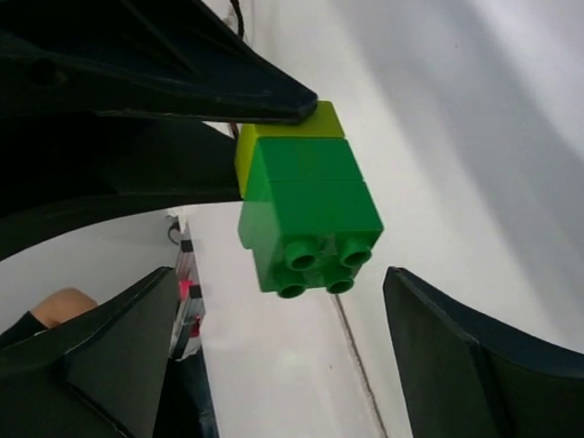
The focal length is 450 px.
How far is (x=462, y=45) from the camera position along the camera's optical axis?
9.88 inches

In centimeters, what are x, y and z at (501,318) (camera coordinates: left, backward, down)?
(-11.2, -24.1, 5.3)

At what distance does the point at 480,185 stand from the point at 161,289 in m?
0.188

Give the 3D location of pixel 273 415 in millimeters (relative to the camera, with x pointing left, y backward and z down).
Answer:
(23, -571, 250)

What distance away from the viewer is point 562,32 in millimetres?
198

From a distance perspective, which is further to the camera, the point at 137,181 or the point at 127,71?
the point at 137,181

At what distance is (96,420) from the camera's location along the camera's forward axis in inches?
3.38

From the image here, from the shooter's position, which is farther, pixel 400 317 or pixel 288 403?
pixel 288 403

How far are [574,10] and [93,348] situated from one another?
0.224 meters

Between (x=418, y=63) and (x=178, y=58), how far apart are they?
7.57 inches

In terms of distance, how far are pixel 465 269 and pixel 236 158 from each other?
0.539ft

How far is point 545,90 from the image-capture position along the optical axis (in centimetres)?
20.7

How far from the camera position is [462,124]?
10.06 inches

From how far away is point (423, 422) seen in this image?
112mm

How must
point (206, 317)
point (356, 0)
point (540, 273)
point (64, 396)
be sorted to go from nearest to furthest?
point (64, 396)
point (540, 273)
point (356, 0)
point (206, 317)

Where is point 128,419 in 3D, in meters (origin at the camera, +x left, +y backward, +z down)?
(0.037, -0.103, 0.046)

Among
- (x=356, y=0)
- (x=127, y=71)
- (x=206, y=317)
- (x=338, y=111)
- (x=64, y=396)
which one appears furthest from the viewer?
(x=206, y=317)

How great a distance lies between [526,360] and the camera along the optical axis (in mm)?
74

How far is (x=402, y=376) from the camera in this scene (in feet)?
0.429

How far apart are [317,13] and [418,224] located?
0.224 metres

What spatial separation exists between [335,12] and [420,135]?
0.497 feet

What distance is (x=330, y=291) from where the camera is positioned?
0.137 m
